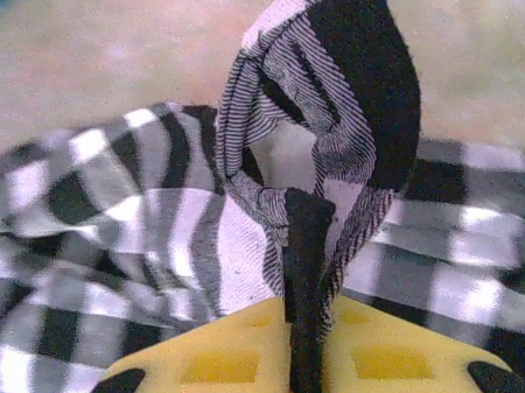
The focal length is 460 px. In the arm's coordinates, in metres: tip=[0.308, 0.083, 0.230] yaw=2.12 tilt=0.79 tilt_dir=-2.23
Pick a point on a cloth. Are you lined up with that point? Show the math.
Cloth: pixel (77, 248)
Going straight down, the gripper lands at: (420, 287)
Gap right in the picture ≈ -0.284 m
Gap up in the picture ≈ 0.034 m
Picture right, in the arm's axes = (cos(yaw), sin(yaw)) = (cos(2.12), sin(2.12)) = (-0.522, 0.853)
Picture up, in the arm's axes = (-sin(yaw), cos(yaw)) = (-0.853, -0.522)
Move = gap right · picture right + gap up · picture up = -0.284 · (-0.522, 0.853) + 0.034 · (-0.853, -0.522) = (0.119, -0.260) m
Goal = tip + move = (0.308, 0.083) + (0.119, -0.260) = (0.427, -0.177) m
Distance to move = √(0.119² + (-0.260)²) = 0.286 m
Lined up (within 0.02 m)? 0.286 ≥ 0.02, so no
